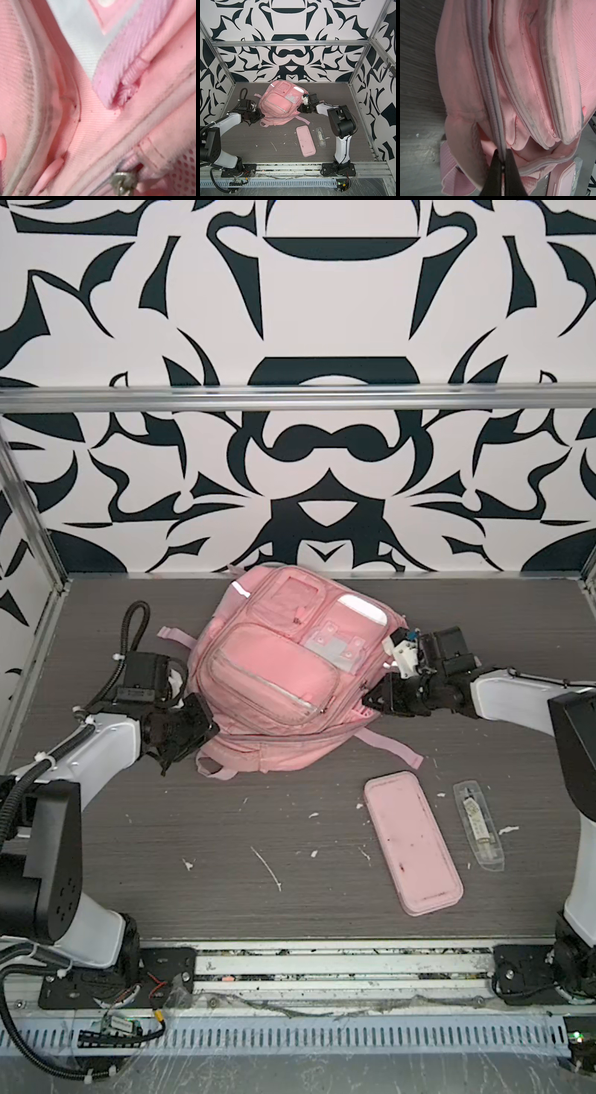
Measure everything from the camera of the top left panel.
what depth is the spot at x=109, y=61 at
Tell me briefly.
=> Estimated at 84 millimetres.
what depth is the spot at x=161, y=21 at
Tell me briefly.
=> Estimated at 66 millimetres.
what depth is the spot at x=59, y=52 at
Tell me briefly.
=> Estimated at 123 millimetres.
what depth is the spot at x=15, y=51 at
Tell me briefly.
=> Estimated at 125 millimetres.
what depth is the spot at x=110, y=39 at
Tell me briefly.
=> Estimated at 85 millimetres.
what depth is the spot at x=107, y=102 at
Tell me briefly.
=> Estimated at 89 millimetres.
